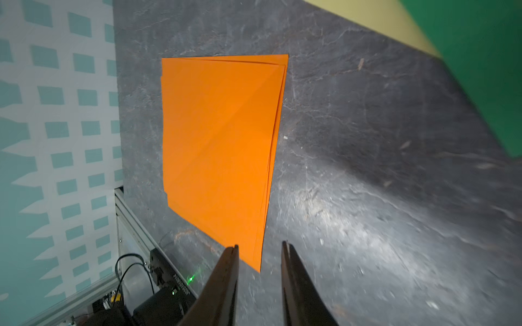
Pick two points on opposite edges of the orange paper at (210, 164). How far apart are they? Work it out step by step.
Physical size ≈ 20.7 cm
Edge pixels: (202, 231), (225, 56)
Apparent size = √((225 - 202)² + (231 - 56)²) = 177 px
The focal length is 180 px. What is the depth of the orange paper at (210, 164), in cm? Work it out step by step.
Depth = focal length × physical size / apparent size = 180 × 20.7 / 177 = 21.1 cm
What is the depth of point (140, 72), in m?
0.292
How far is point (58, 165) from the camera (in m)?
0.374
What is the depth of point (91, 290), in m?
0.507
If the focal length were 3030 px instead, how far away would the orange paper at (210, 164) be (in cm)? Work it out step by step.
Depth = focal length × physical size / apparent size = 3030 × 20.7 / 177 = 354.4 cm
